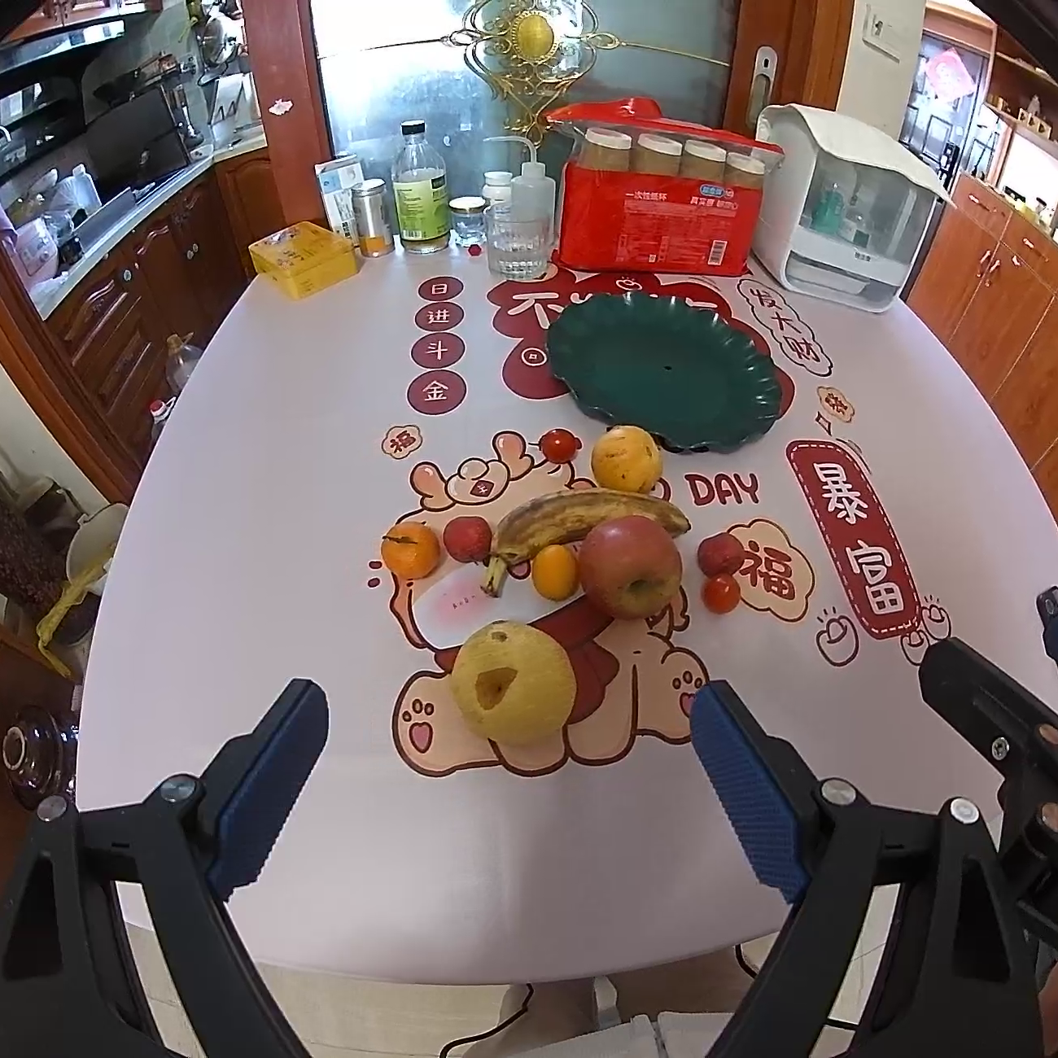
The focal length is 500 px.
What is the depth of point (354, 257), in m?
0.57
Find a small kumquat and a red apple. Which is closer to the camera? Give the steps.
Small kumquat: pixel (556, 572), depth ≈ 32.7 cm
Red apple: pixel (631, 566), depth ≈ 29.6 cm
Compare the depths: 29.6 < 32.7
Closer: red apple
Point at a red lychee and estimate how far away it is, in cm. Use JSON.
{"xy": [468, 538], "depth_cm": 33.4}
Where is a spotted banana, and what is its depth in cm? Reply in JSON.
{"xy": [584, 522], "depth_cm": 34.3}
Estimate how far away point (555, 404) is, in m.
0.44
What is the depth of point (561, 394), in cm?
45.1
